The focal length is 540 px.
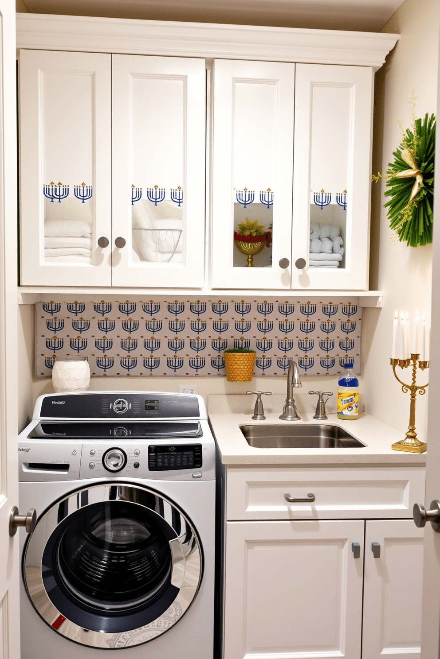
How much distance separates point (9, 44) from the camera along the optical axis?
105 cm

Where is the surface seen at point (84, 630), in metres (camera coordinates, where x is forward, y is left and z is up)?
(1.83, 0.46, -1.02)

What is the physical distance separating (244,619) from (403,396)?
3.31ft

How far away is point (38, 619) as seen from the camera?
1848mm

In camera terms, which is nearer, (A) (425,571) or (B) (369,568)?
(A) (425,571)

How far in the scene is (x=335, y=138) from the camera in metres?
2.16

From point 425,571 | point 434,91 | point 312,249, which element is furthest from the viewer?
point 312,249

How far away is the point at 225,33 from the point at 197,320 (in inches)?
46.1

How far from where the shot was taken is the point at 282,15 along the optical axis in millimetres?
2252

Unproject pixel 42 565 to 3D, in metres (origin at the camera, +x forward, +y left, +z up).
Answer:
(1.81, 0.59, -0.79)

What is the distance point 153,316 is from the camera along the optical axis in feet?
8.07

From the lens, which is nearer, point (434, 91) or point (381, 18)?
point (434, 91)

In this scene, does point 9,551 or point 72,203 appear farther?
point 72,203

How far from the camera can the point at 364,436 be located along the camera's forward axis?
6.83 ft

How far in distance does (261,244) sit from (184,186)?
1.25ft

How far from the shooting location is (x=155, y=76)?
2062mm

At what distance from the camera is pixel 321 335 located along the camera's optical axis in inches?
99.4

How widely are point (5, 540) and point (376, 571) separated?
137 centimetres

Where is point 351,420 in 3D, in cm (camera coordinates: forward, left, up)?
(233, -56, -39)

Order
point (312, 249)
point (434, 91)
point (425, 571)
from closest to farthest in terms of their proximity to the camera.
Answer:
point (425, 571) < point (434, 91) < point (312, 249)

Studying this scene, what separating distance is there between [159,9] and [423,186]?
1.30 meters

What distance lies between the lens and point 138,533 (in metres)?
1.89

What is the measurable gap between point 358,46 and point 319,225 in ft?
2.32
